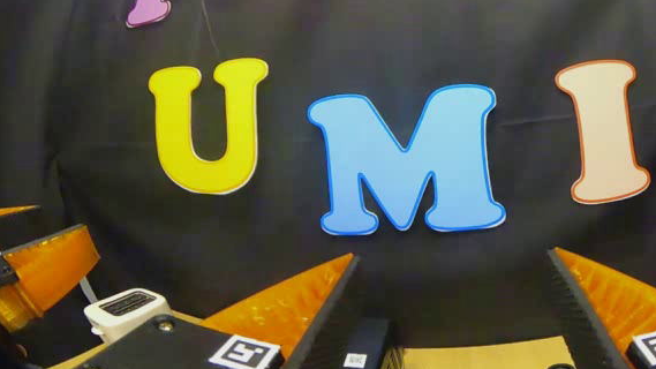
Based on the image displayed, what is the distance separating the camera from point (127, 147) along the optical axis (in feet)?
2.855

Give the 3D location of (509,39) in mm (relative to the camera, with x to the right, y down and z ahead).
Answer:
(316, -288, 546)

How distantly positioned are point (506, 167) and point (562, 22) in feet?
1.079

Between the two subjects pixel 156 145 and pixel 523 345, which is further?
pixel 156 145

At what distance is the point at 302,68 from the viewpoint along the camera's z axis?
0.686 meters

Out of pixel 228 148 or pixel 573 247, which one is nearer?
pixel 573 247

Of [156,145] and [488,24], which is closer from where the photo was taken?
[488,24]

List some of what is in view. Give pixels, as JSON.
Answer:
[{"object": "white toaster", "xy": [126, 310]}]

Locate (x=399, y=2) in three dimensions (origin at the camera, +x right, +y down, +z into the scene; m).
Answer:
(0.120, -0.383, 0.602)

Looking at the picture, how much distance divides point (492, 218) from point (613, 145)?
10.81 inches

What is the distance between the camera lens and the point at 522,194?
594 mm

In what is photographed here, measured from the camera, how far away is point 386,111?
649 mm

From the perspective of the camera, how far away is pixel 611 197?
0.529 m

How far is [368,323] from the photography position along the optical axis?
1.984ft

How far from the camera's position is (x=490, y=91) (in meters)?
0.579

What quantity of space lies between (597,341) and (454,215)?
596mm

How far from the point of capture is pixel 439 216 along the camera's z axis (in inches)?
25.81

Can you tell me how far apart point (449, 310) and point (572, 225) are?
31.3 cm
